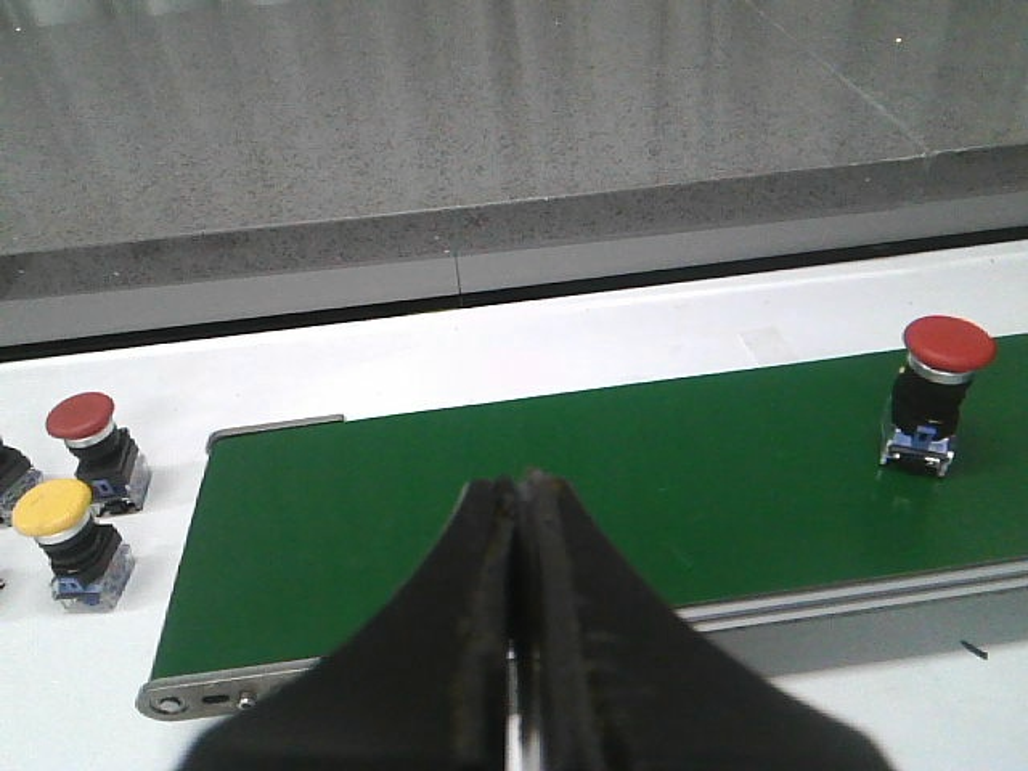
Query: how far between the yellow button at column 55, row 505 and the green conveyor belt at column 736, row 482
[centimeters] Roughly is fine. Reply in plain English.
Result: The 3D distance between the yellow button at column 55, row 505 and the green conveyor belt at column 736, row 482 comes to 35cm.
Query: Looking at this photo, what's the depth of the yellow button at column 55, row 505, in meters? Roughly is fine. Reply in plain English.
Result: The yellow button at column 55, row 505 appears at a camera distance of 0.41m.
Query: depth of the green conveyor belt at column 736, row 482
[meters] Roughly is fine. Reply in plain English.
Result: The camera sees the green conveyor belt at column 736, row 482 at a depth of 0.40m.
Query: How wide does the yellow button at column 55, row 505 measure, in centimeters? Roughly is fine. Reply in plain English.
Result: The yellow button at column 55, row 505 measures 4cm across.
